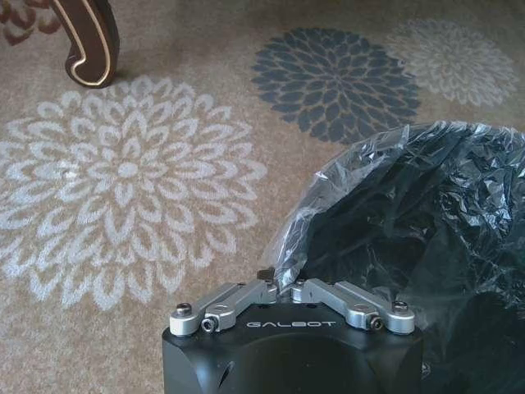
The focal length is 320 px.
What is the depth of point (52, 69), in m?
0.62
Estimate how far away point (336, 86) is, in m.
0.69
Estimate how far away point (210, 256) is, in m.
0.48
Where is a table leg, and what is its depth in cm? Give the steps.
Location: (87, 45)
Opposite edges: (71, 45), (118, 33)
Size in pixels = √((118 - 71)² + (45 - 33)²) = 49 px
Actual size ≈ 7.8 cm
Distance = focal length × actual size / size in pixels = 320 × 7.8 / 49 = 50.9 cm
